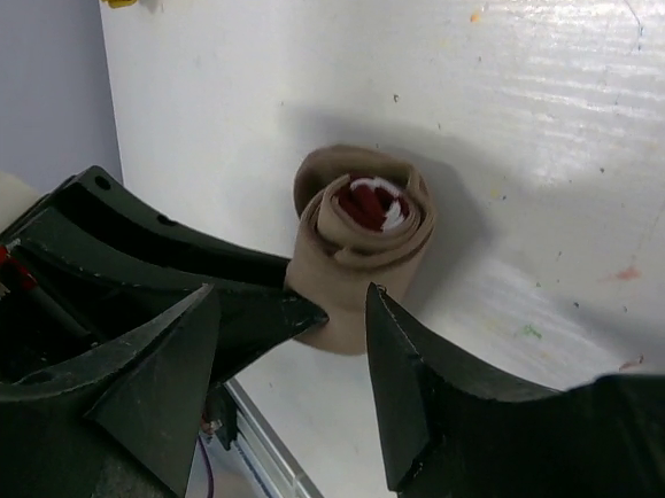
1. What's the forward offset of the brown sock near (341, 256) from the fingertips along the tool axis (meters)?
around 0.020 meters
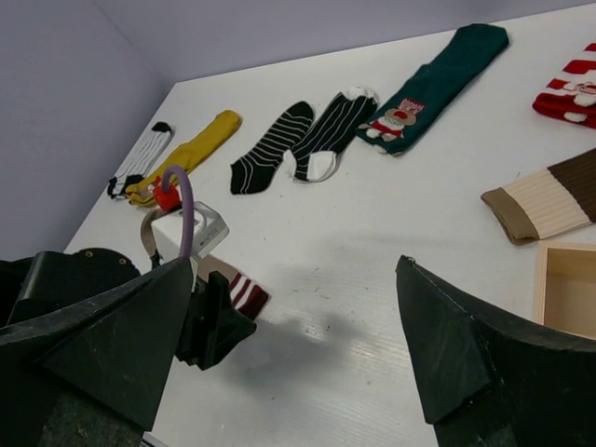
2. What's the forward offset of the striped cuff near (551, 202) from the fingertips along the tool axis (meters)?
around 0.177 meters
